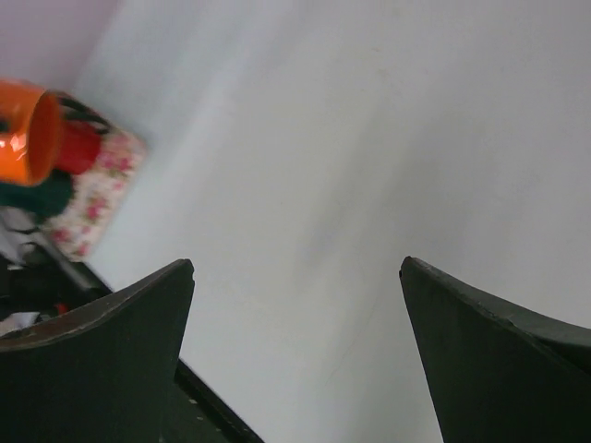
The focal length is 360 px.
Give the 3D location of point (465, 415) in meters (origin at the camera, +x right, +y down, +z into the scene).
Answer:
(0.043, 0.050, 0.093)

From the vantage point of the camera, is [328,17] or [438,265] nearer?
[438,265]

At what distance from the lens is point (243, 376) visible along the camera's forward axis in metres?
0.419

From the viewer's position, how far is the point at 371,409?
0.355m

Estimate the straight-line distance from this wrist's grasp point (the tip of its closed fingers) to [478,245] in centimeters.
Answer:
25.8

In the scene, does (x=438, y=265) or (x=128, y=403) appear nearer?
(x=128, y=403)

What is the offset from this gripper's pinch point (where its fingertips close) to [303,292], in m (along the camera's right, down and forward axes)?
(0.005, 0.060, 0.257)

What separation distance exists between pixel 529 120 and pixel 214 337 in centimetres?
41.7

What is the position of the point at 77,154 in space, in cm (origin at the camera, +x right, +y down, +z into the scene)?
(-35.3, -11.0, 56.7)

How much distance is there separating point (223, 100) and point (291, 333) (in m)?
0.333

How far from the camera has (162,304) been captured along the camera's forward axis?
0.383 feet

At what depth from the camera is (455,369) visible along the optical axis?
9.9 cm

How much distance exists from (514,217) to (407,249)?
0.335 ft

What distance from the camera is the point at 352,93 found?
1.410ft

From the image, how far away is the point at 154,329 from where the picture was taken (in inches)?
4.33

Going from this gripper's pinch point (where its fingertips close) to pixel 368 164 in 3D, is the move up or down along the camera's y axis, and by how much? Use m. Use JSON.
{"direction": "up", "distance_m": 0.083}

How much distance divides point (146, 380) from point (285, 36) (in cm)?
48.9

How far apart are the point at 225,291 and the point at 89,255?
26.3 centimetres

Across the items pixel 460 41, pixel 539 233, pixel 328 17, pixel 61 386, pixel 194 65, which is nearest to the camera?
pixel 61 386

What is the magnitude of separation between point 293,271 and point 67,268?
396mm

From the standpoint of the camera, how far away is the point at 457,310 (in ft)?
0.320

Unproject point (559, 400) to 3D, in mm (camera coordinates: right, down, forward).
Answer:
(44, 30, 61)

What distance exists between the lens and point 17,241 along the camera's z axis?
2.072 ft

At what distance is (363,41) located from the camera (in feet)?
1.436

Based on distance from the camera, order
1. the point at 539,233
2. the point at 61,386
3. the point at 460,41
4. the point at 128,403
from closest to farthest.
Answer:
the point at 61,386 → the point at 128,403 → the point at 539,233 → the point at 460,41

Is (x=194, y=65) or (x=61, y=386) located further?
(x=194, y=65)

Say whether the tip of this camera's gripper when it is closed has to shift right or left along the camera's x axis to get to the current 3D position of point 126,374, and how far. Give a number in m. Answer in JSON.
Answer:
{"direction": "left", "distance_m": 0.043}
